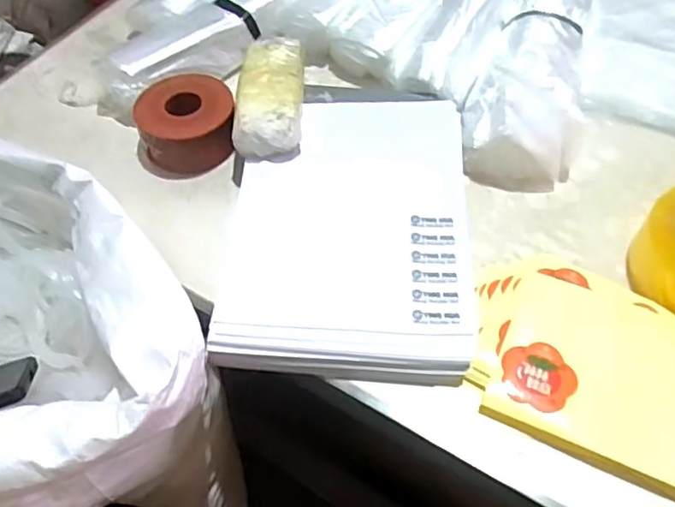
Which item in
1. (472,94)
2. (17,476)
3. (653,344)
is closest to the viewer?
(17,476)

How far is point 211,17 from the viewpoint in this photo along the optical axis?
67.3cm

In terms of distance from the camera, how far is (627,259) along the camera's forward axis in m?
0.548

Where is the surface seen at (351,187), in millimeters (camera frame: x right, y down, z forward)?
(12, -60, 557)

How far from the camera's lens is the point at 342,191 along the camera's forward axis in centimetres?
55.5

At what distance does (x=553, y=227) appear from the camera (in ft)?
1.871

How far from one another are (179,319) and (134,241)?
75 millimetres

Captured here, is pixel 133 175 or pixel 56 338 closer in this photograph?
pixel 56 338

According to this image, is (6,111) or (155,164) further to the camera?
(6,111)

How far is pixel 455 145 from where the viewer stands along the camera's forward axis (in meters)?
0.585

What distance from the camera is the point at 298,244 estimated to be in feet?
1.706

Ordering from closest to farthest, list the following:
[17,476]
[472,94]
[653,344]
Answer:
[17,476]
[653,344]
[472,94]

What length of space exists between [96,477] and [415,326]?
0.869 feet

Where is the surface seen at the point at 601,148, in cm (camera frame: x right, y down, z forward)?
(27.1, -10.8, 63.6)

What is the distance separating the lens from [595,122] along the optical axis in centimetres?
66.0

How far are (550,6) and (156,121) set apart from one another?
17.60 inches

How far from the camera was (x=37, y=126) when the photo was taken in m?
0.654

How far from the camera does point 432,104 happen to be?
0.620 meters

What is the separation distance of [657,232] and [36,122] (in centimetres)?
62.5

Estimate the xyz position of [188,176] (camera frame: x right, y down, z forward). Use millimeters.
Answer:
(-149, -77, 604)

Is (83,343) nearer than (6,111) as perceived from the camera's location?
Yes

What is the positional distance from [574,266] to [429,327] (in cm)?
15.6

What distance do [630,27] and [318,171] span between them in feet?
1.311
